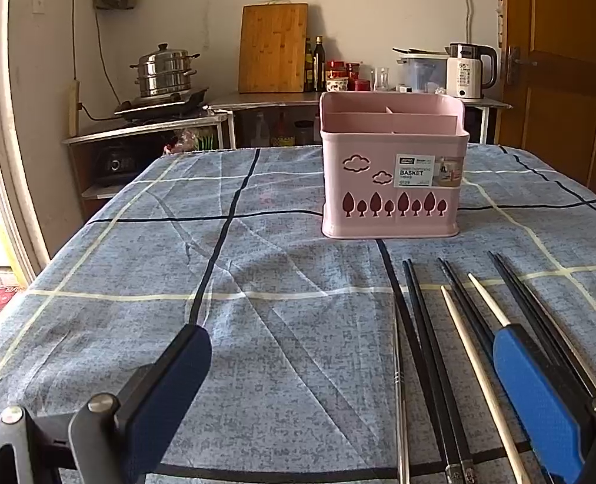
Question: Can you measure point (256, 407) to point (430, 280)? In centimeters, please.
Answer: 18.0

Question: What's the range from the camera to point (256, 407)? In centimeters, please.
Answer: 19.5

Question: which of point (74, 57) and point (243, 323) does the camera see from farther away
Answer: point (74, 57)

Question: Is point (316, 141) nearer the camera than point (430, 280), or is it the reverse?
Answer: point (430, 280)

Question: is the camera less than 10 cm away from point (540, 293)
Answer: no

